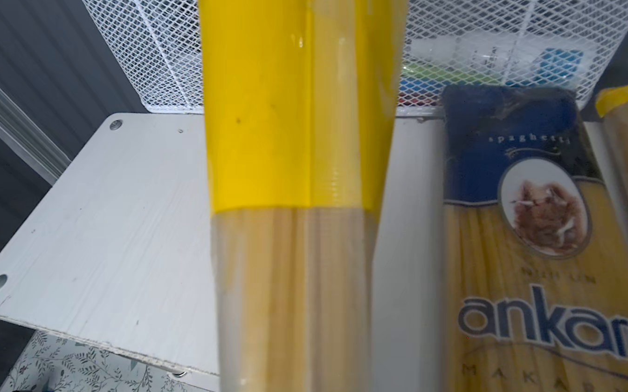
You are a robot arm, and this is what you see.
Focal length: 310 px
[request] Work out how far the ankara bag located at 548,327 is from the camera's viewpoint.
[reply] 13 centimetres
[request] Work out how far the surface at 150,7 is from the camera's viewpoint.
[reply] 24 centimetres
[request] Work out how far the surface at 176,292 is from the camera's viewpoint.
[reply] 19 centimetres
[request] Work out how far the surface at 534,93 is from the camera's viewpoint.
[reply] 21 centimetres
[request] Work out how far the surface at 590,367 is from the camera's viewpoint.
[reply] 12 centimetres
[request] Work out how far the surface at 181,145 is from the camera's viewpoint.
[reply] 28 centimetres
